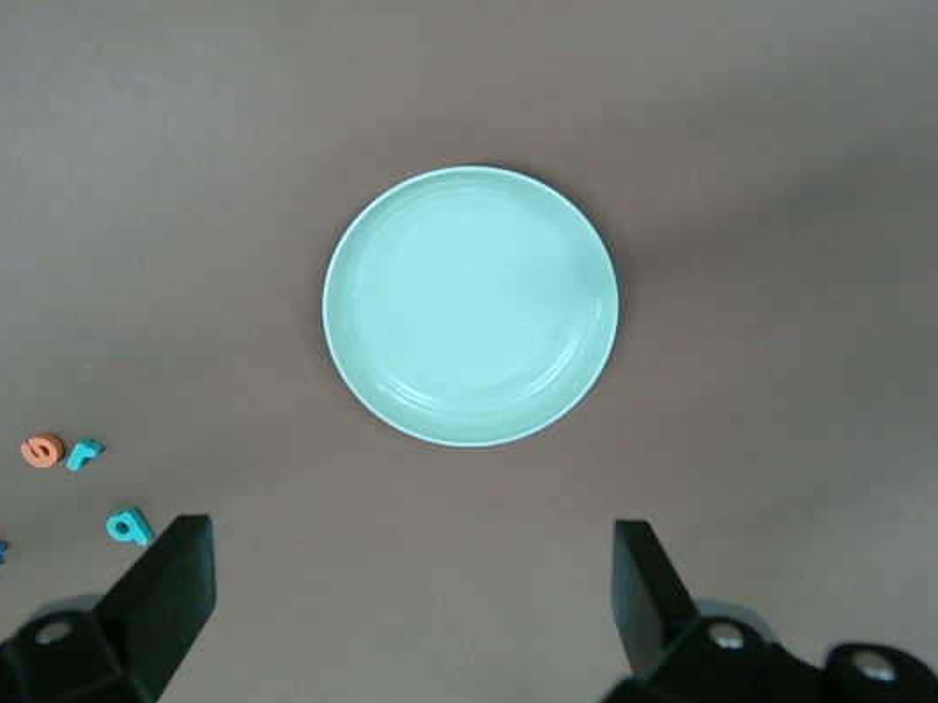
How far forward must the end effector still travel before its fingertips come level with the blue plate at 469,296 in cm? Leave out the unit.
Answer:
31.9
Find the left/right offset of the blue plate at 469,296 relative to the tips of the gripper. Answer in cm. Leave out the unit. Positive means right.
Answer:
1.7
